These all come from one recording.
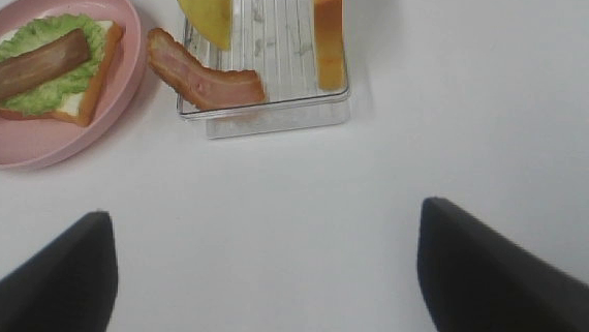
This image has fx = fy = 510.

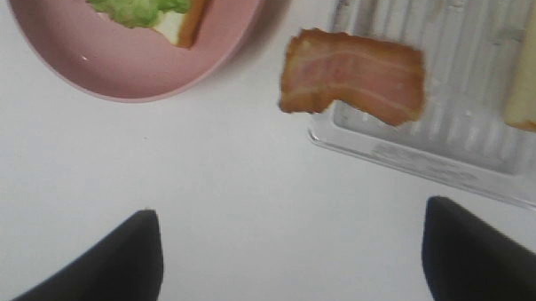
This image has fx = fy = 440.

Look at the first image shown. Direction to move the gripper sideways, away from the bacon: right.
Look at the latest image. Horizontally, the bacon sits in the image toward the right.
